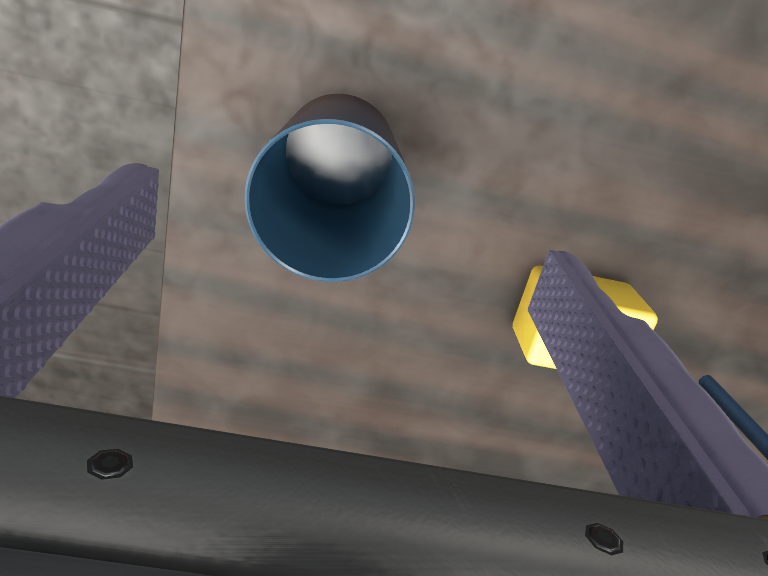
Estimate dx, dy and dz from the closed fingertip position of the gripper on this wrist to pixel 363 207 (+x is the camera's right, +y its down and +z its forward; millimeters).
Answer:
(-2, -32, 157)

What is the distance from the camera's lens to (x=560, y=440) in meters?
0.473

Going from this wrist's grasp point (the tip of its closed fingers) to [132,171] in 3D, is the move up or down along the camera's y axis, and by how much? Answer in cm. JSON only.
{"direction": "up", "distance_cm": 2.0}

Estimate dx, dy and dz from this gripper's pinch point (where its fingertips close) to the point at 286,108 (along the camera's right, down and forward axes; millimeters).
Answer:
(-47, -89, 154)

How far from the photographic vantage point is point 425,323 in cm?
42.6

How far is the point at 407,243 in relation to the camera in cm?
40.0

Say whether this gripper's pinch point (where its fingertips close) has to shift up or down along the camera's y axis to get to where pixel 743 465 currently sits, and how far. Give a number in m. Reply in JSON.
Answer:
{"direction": "down", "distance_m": 0.048}

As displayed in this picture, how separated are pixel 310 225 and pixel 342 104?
0.222ft

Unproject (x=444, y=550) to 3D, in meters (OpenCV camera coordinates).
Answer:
(0.007, 0.029, 0.068)

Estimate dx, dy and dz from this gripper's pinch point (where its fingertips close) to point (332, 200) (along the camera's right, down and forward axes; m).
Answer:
(-0.021, -0.038, 0.169)

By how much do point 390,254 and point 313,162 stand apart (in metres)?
0.107

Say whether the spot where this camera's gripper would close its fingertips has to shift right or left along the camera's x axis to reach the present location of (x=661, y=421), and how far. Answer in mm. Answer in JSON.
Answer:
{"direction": "right", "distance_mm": 67}

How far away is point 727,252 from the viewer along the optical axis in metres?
0.408

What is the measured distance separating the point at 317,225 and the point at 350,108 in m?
0.070

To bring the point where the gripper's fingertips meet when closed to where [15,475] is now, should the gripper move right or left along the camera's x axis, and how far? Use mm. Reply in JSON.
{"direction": "left", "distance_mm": 28}

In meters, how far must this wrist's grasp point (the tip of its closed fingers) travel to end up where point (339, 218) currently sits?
0.154

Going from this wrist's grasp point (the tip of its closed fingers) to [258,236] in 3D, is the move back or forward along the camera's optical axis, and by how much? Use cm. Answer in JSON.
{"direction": "forward", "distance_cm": 7.6}

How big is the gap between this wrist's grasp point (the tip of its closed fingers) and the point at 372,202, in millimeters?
159

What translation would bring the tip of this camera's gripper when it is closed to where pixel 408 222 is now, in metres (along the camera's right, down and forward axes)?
(0.021, -0.015, 0.075)

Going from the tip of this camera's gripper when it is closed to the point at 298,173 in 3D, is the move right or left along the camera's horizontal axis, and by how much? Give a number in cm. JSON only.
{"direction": "left", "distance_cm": 4.1}
